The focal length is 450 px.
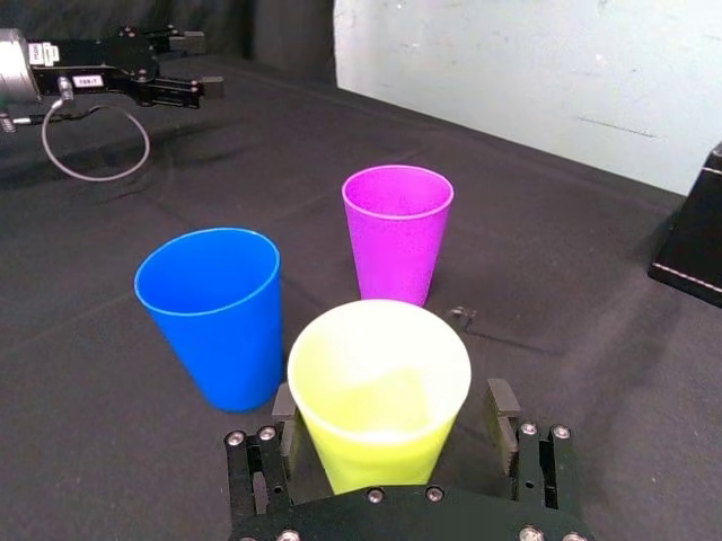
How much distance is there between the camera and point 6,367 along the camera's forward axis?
261mm

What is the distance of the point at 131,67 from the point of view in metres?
0.384

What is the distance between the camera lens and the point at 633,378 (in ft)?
0.822

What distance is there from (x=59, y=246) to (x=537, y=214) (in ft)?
1.321

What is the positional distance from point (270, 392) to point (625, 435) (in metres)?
0.185

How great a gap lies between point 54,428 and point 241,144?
0.369 metres

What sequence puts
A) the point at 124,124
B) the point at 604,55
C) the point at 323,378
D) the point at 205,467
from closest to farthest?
the point at 323,378 → the point at 205,467 → the point at 124,124 → the point at 604,55

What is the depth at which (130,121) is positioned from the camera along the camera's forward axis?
57.5 cm

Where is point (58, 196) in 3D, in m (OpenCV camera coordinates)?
(-0.295, -0.078, 0.422)

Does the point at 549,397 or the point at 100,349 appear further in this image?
the point at 100,349

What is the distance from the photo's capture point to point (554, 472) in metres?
0.142

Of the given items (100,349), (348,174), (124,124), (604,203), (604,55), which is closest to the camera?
(100,349)

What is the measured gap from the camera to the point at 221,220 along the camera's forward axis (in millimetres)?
386

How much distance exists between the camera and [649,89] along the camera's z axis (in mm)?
613

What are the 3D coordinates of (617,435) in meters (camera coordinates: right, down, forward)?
(0.128, 0.080, 0.223)

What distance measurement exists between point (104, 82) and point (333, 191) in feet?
0.722

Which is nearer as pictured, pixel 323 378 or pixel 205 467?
pixel 323 378

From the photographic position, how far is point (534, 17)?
0.684m

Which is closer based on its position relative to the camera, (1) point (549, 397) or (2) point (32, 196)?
(1) point (549, 397)

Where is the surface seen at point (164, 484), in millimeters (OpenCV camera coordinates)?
(-94, 97, 206)

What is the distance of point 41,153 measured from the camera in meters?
0.499

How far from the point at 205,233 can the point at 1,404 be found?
15.1 cm

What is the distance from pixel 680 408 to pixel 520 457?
5.77 inches
